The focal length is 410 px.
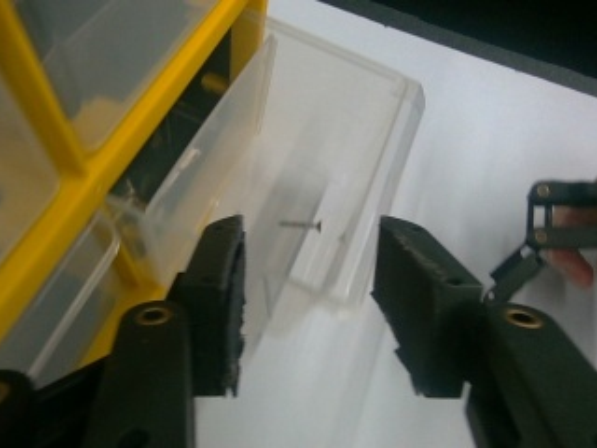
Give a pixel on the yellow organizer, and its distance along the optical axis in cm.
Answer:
[40,148], 9.9 cm

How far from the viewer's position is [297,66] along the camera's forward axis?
0.21 meters

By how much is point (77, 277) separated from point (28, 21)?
75 mm

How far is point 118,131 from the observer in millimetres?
128

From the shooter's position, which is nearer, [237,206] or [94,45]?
[94,45]

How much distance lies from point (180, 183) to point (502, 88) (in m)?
0.32

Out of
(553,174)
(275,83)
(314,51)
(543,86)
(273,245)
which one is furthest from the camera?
(543,86)

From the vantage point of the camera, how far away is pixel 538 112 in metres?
0.36

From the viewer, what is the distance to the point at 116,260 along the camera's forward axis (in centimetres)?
16.8

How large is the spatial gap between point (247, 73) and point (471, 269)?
189 mm

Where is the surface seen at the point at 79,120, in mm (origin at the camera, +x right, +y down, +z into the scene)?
(-60, -28, 107)

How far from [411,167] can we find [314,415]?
187mm

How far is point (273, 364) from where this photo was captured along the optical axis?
0.725ft

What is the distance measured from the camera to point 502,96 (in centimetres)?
35.9

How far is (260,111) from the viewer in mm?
236

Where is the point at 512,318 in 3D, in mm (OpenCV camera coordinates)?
(36, 16, 70)

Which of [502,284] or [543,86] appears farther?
[543,86]

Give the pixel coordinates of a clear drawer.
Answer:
(319, 176)

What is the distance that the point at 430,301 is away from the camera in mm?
76
